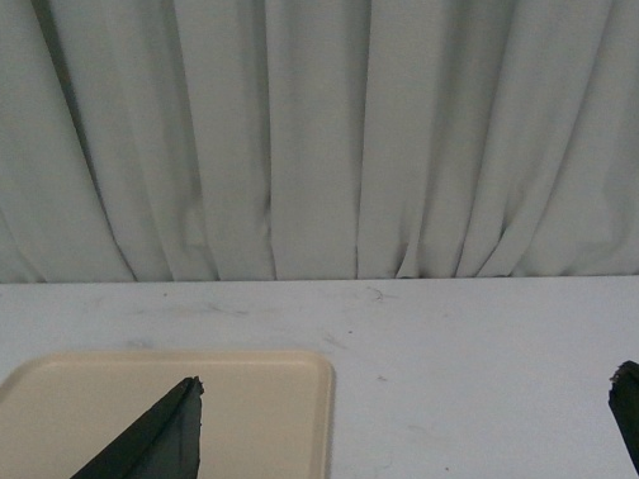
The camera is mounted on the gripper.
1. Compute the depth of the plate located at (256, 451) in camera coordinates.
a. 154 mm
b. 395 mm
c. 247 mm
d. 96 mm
b.
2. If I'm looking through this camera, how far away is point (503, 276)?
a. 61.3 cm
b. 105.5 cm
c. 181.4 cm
a.
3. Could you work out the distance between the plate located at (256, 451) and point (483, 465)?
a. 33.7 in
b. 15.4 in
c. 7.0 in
c.
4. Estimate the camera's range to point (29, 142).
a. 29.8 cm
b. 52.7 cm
b.
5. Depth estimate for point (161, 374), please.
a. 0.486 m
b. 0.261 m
a.
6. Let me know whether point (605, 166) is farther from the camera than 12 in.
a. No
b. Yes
b.
